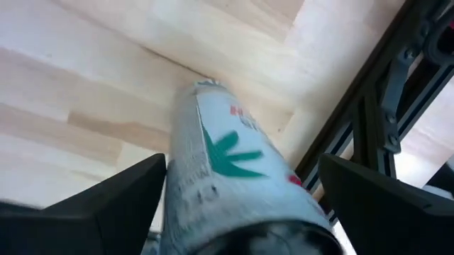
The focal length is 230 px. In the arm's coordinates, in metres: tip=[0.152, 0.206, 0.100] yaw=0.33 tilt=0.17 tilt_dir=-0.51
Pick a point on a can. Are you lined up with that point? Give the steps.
Can: pixel (240, 206)
Where the gripper would land: (223, 90)
Gap right in the image ≈ -0.012 m (measured in the arm's xy plane; from this camera angle, the point appears right of the landing spot)
Gap up in the image ≈ 0.016 m (measured in the arm's xy plane; from this camera angle, the point appears below the landing spot)
Image right, in the arm's axes = (cos(yaw), sin(yaw)) = (cos(0.33), sin(0.33)) = (0.946, 0.324)
Image up, in the arm's axes = (-sin(yaw), cos(yaw)) = (-0.324, 0.946)
Move = gap right × image right + gap up × image up = -0.012 × (0.946, 0.324) + 0.016 × (-0.324, 0.946) = (-0.017, 0.011) m
Target = tip + move = (0.152, 0.206) + (-0.017, 0.011) = (0.135, 0.217) m
Distance to move = √((-0.017)² + 0.011²) = 0.02025 m
Lined up (within 0.02 m)? 0.02025 ≥ 0.02, so no
